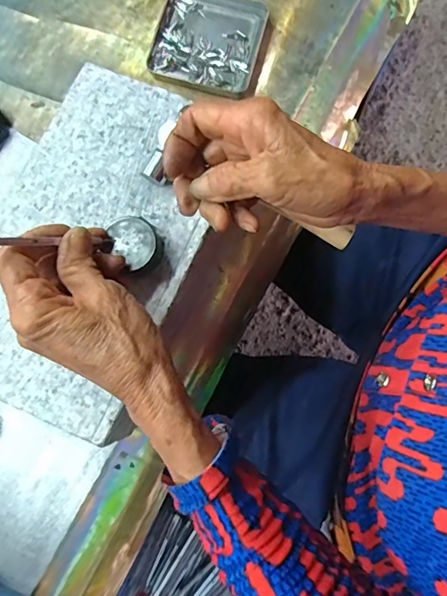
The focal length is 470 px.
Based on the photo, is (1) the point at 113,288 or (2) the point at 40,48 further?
(2) the point at 40,48

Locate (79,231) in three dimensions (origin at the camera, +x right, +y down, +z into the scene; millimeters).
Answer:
(-83, -40, 284)

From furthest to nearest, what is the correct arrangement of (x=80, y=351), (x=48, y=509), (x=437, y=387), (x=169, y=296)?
(x=48, y=509)
(x=169, y=296)
(x=437, y=387)
(x=80, y=351)

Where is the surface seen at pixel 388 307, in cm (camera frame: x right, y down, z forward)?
(16.6, 1.0, 45.3)

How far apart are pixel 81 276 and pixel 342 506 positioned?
0.288 meters

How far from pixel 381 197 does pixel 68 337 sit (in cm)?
18.5

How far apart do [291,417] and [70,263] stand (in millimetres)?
259

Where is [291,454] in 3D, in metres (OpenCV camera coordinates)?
(0.064, 0.142, 0.430)

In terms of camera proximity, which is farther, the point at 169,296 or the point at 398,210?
the point at 169,296

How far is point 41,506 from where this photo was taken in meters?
0.394

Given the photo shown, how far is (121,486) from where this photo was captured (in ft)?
1.321

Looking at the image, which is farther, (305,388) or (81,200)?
(305,388)

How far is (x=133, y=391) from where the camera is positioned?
0.261m

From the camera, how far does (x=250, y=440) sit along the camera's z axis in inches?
17.82

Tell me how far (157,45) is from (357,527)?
46.6 cm

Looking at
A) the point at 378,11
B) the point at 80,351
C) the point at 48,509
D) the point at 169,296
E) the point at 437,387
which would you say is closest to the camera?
the point at 80,351

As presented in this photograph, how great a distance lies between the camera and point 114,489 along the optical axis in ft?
1.320

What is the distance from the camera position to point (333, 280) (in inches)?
19.03

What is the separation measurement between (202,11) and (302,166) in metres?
0.299

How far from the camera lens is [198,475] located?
10.20 inches

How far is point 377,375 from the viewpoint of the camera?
35.7 cm

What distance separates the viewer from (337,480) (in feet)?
1.324

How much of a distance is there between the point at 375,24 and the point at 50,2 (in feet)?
1.052
